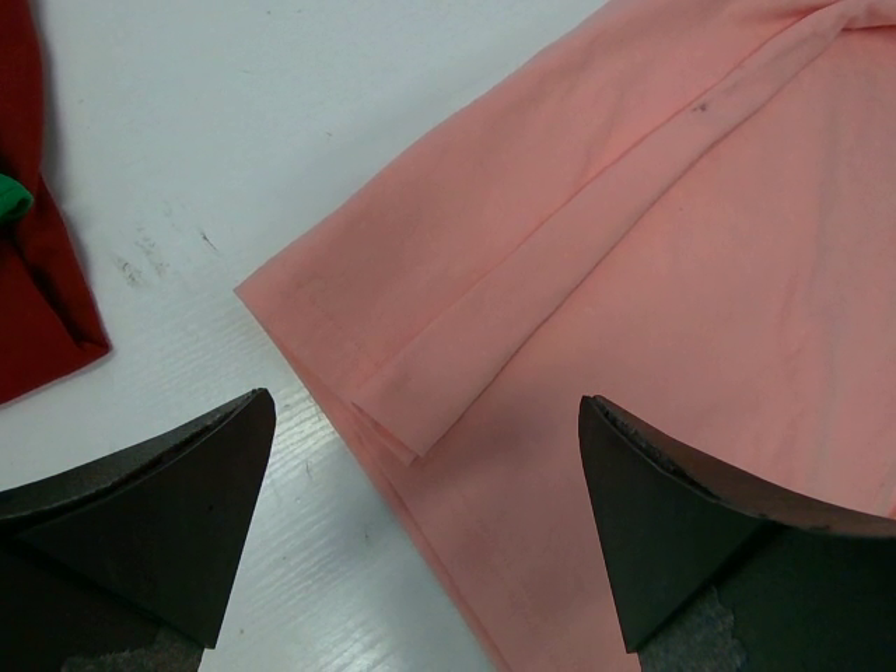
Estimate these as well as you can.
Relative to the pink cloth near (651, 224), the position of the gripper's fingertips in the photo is lower.
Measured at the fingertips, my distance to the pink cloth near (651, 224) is 185 mm.
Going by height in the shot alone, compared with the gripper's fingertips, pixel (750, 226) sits higher.
